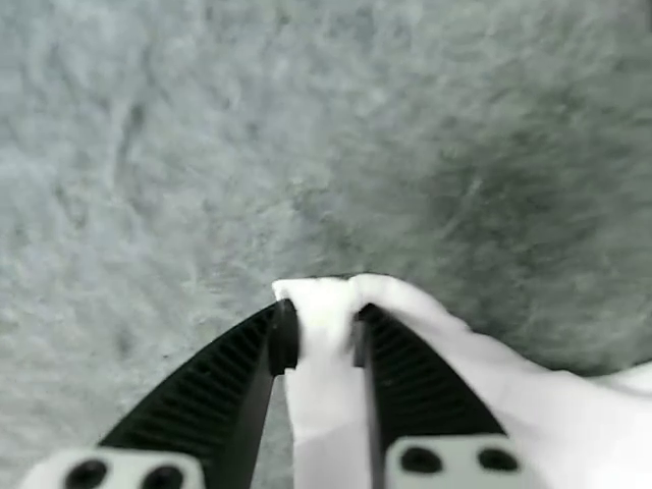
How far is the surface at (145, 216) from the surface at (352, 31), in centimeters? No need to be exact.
~6 centimetres
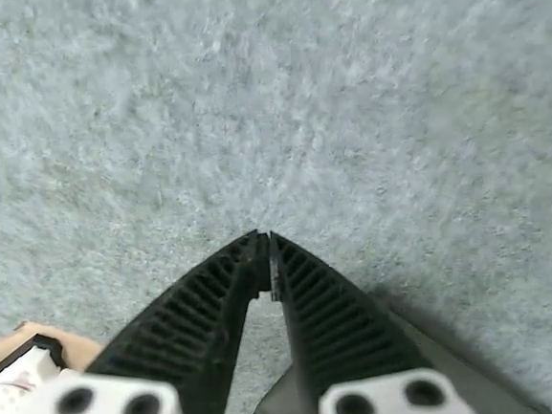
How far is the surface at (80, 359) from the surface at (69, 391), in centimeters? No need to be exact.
~23 centimetres
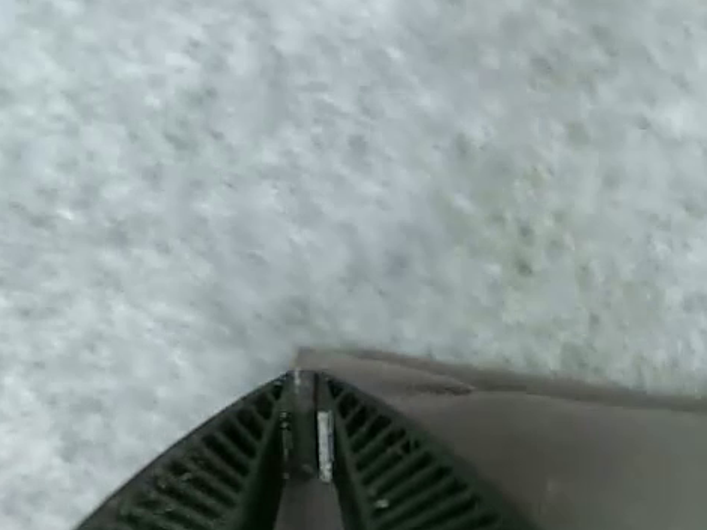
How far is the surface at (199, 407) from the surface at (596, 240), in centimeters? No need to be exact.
~8 centimetres
